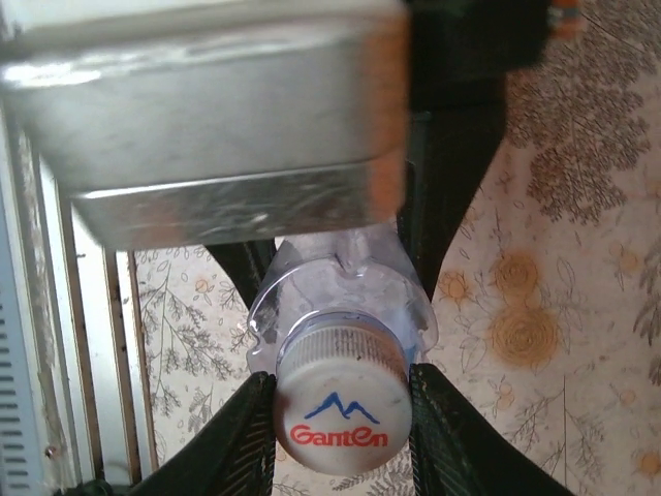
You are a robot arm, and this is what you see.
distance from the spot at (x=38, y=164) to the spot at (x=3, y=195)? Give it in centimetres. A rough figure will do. 4 centimetres
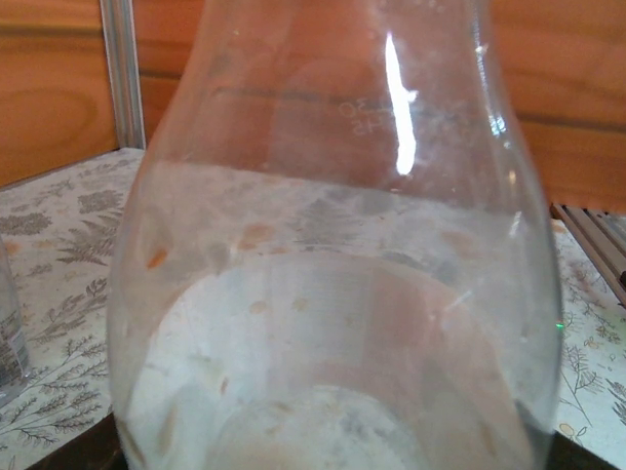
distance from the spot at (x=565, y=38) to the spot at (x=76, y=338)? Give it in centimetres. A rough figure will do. 64 centimetres
